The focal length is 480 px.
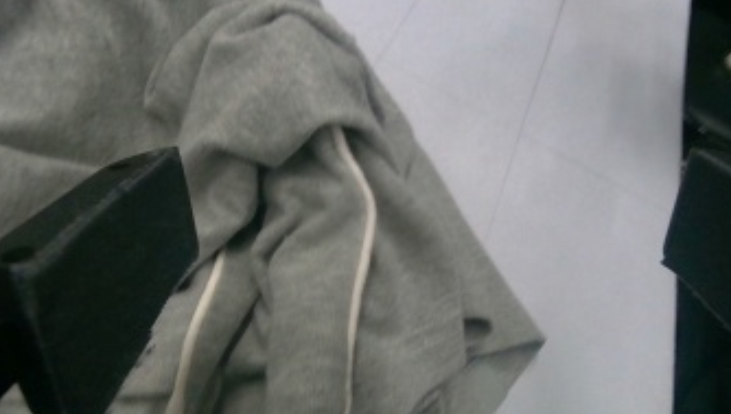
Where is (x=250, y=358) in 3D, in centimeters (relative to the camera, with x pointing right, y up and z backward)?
(-3.0, -4.0, -12.9)

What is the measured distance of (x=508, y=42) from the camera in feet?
1.009

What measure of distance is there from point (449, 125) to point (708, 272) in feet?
0.636

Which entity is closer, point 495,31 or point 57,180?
point 57,180

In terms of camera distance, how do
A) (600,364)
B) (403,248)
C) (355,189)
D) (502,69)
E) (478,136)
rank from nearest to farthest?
(355,189) < (403,248) < (600,364) < (478,136) < (502,69)

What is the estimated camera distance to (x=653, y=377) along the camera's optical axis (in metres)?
0.214

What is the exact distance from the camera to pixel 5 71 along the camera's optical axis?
0.454ft

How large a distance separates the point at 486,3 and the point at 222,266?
27.3cm

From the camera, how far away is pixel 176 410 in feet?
0.378

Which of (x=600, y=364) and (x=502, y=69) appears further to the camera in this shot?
(x=502, y=69)

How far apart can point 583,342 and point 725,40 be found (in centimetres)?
92.6

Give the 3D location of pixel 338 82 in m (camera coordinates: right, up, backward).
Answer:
(-0.007, 0.032, -0.124)

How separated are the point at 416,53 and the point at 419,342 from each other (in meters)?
0.189

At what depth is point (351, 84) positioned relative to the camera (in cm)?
13.1

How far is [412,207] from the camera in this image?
145mm

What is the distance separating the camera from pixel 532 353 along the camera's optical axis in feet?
0.668

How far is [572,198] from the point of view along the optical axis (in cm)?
25.6

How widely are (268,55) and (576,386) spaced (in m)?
0.185

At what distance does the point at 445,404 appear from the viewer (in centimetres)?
16.8

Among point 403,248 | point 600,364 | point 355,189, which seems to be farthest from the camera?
point 600,364

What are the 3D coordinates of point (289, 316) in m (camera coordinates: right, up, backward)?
(-0.018, -0.027, -0.117)

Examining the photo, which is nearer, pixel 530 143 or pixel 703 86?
pixel 530 143

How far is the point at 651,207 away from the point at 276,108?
0.794 feet
